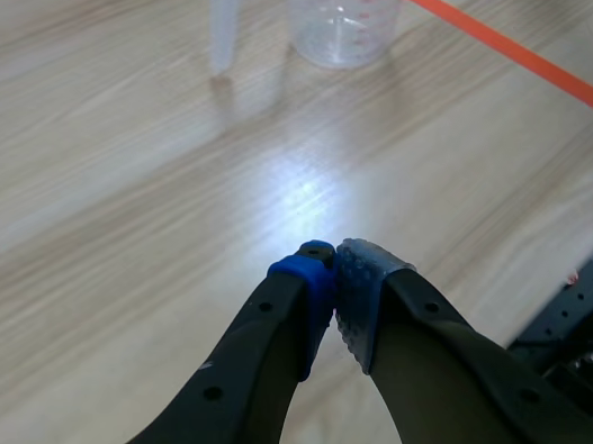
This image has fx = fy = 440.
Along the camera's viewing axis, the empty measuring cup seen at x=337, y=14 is 274 millimeters out.
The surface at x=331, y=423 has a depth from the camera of 189 millimeters.
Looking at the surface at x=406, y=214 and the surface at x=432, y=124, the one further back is the surface at x=432, y=124.
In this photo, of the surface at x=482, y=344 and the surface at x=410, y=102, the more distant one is the surface at x=410, y=102.
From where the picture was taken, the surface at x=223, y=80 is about 315 millimeters away.
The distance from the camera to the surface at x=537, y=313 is 220 millimeters.
